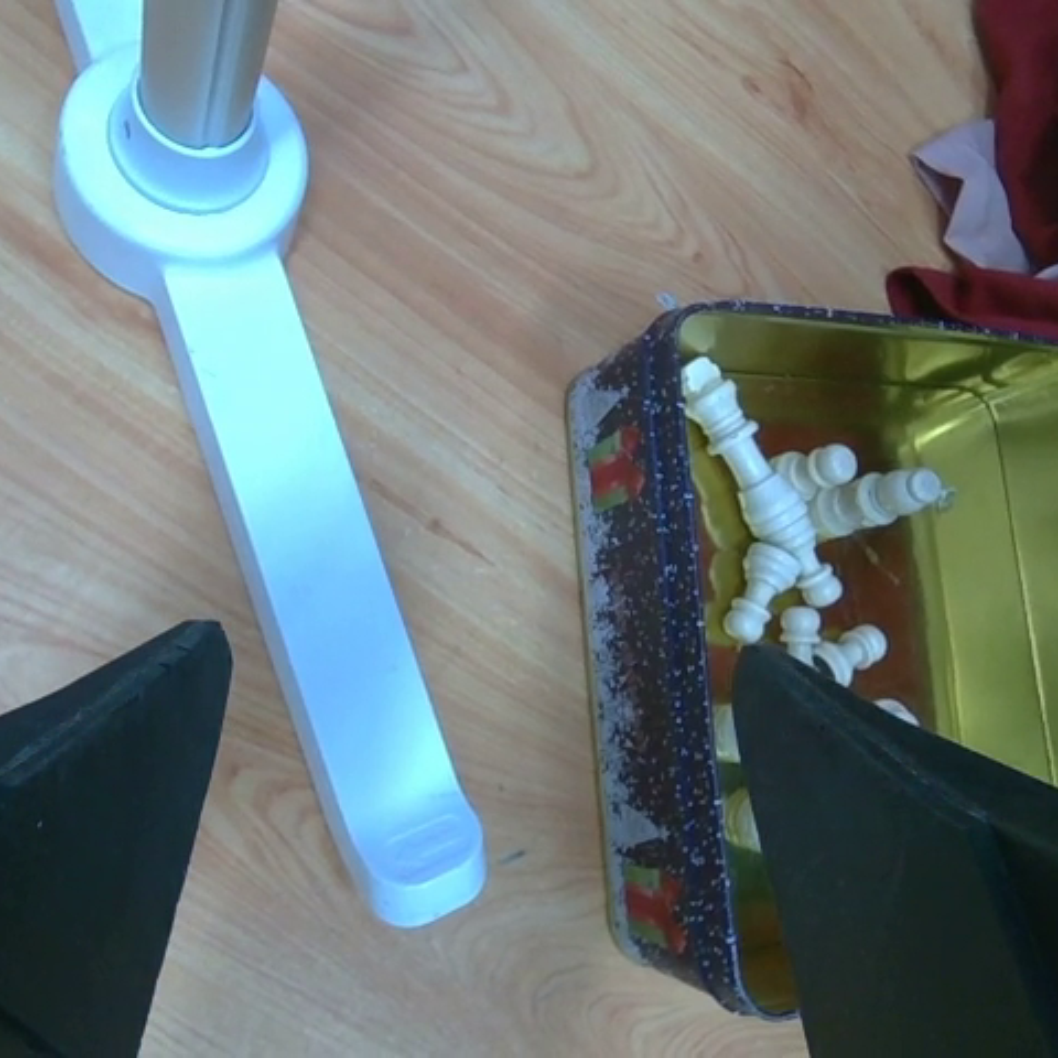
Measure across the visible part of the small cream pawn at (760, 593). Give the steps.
True span ≈ 2.9 cm
Edges: (739, 642), (779, 549)
Span in the image = √((779 − 739)² + (642 − 549)²) = 101 px
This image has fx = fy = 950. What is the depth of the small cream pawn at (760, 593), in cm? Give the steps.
Distance from the camera = focal length × true span ÷ span in the image = 950 × 2.9 ÷ 101 = 27.3 cm
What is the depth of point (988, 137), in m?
0.360
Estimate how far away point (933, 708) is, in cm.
30.6
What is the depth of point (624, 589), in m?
0.244
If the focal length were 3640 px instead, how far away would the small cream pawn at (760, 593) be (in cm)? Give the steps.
Distance from the camera = focal length × true span ÷ span in the image = 3640 × 2.9 ÷ 101 = 104.5 cm
